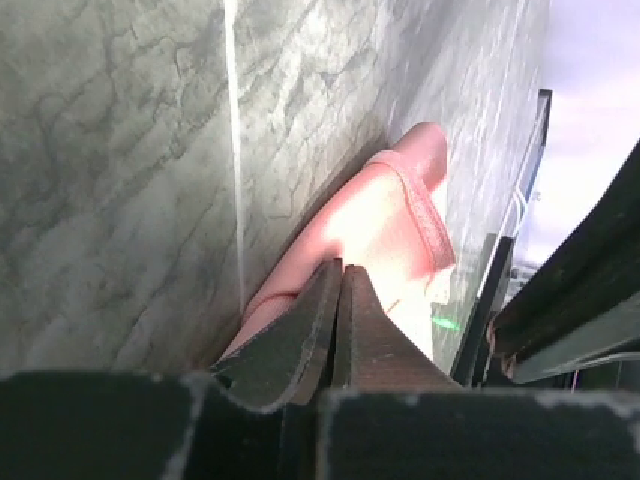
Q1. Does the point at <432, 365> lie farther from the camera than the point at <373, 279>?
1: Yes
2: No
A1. 2

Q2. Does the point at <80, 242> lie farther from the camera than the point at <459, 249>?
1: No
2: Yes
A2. 1

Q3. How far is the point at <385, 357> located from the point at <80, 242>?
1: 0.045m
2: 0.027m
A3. 1

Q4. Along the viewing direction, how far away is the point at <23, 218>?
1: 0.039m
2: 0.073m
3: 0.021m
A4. 2

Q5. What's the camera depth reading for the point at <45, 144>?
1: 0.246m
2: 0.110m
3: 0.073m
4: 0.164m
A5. 3

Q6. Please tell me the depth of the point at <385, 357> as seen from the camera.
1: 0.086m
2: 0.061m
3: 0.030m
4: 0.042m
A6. 1

